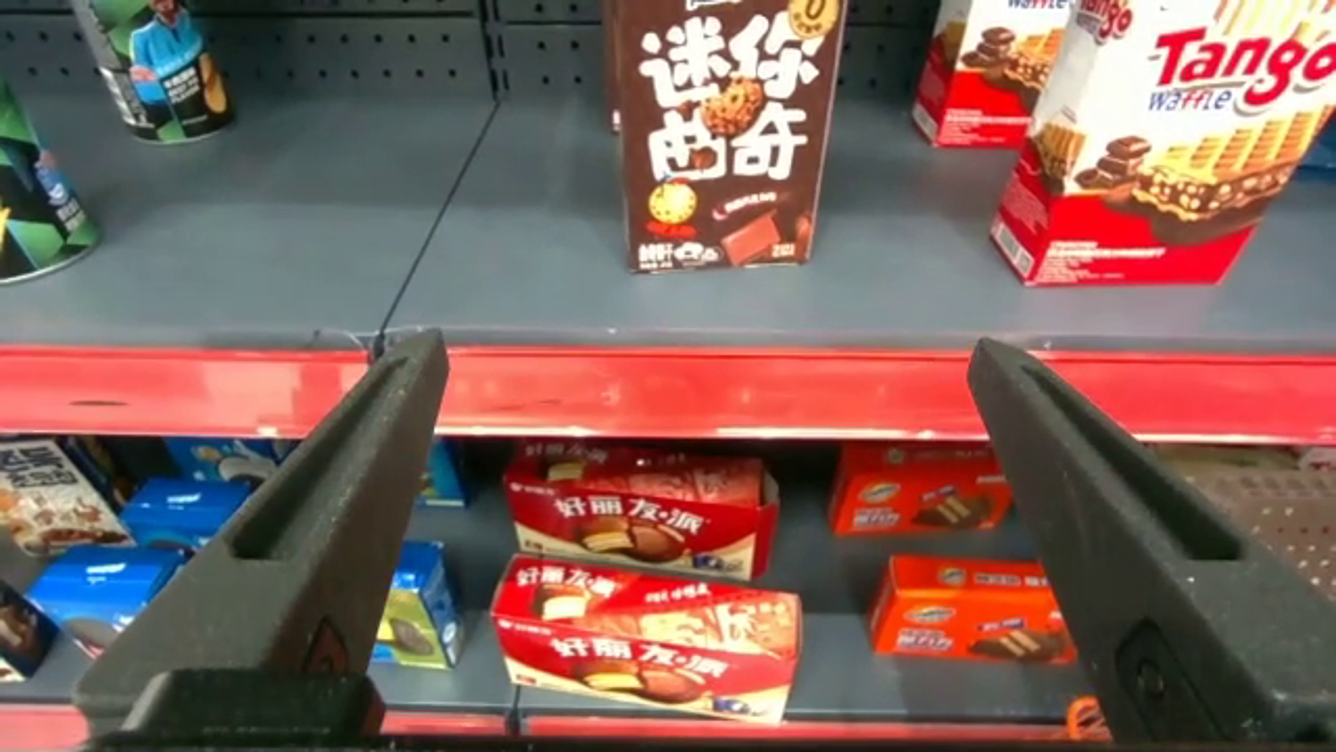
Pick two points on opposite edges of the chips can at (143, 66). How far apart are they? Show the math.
True span ≈ 6.2 cm
Edges: (107, 83), (204, 39)
Span in the image = √((204 - 107)² + (83 - 39)²) = 107 px
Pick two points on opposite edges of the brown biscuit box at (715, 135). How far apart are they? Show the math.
True span ≈ 8.9 cm
Edges: (623, 135), (827, 135)
Span in the image = 827 - 623 = 204 px
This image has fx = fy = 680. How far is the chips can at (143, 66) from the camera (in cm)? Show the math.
Distance = focal length × true span / span in the image = 680 × 6.2 / 107 = 39.4 cm
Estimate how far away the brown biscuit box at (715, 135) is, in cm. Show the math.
Distance = focal length × true span / span in the image = 680 × 8.9 / 204 = 29.7 cm
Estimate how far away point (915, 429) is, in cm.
29.4
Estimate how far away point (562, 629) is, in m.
0.513
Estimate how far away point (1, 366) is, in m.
0.285
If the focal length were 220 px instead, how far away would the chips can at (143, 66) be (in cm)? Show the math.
Distance = focal length × true span / span in the image = 220 × 6.2 / 107 = 12.7 cm
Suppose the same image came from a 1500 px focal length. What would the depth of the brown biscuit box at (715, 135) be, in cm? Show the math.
Distance = focal length × true span / span in the image = 1500 × 8.9 / 204 = 65.4 cm
